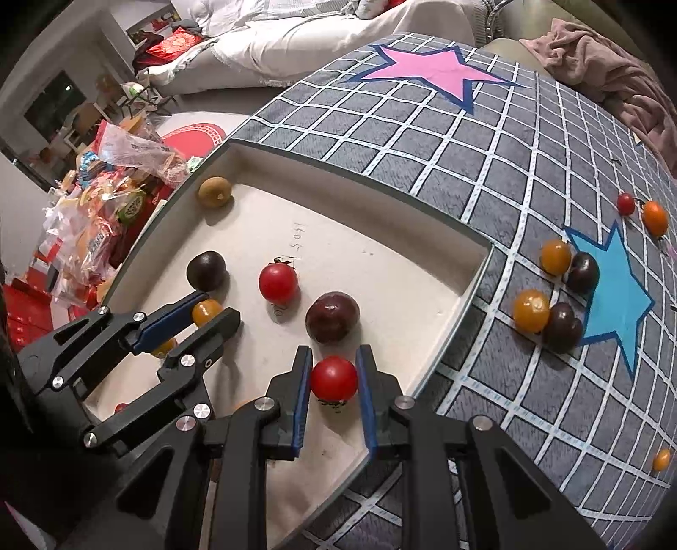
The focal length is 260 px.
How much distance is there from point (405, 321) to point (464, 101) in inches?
9.59

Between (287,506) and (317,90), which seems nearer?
(287,506)

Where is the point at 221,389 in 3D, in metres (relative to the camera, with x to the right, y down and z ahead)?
(-0.067, 0.061, 0.141)

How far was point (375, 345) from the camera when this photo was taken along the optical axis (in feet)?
0.441

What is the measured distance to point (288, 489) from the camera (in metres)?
0.114

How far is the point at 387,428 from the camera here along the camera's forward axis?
69 mm

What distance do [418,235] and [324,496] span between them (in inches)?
6.07

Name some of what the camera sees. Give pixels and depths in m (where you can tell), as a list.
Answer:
- dark red plum [332,318]: 0.120 m
- blue star [613,296]
- red tomato [334,377]: 0.102 m
- grey checked cloth [423,139]: 0.182 m

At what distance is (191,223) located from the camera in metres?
0.192

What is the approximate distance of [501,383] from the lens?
0.372 feet

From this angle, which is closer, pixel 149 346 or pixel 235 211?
pixel 149 346

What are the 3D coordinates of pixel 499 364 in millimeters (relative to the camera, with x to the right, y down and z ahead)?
(92, 41, 117)

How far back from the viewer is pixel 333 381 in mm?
102

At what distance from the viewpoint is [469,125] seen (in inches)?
7.09

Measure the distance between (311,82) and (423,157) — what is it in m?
0.195

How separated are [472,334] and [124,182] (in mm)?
751

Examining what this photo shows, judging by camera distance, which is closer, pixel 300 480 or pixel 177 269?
pixel 300 480

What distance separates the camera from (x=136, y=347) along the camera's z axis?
0.105 metres
